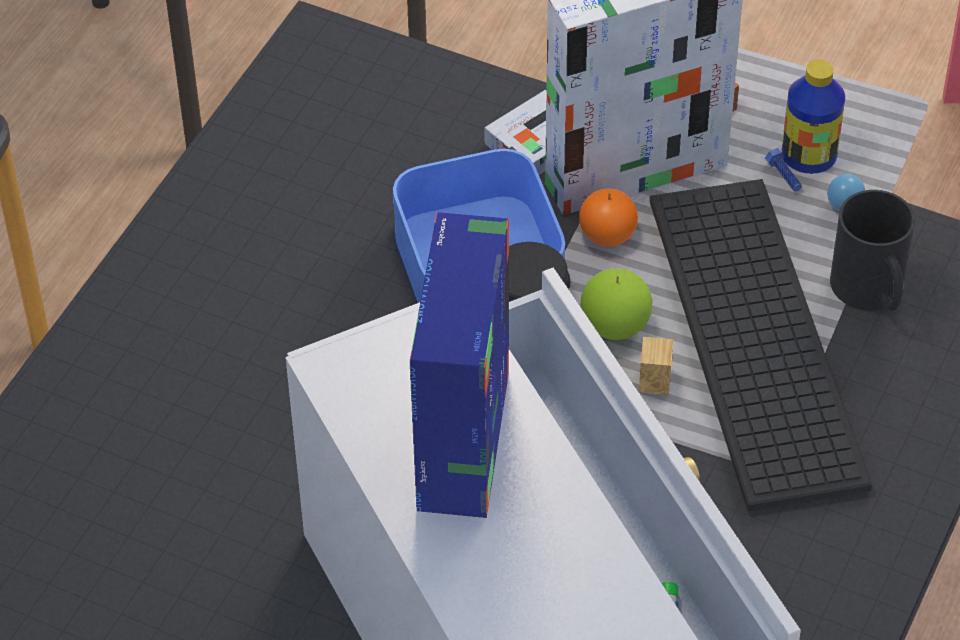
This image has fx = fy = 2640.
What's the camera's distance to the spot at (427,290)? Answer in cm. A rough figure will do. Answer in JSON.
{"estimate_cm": 222}

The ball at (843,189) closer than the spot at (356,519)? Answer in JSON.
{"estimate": false}

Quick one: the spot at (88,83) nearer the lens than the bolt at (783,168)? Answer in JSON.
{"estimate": false}

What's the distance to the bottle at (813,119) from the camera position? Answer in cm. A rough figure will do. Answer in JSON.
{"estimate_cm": 292}

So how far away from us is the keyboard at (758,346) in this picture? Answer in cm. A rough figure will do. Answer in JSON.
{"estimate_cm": 280}

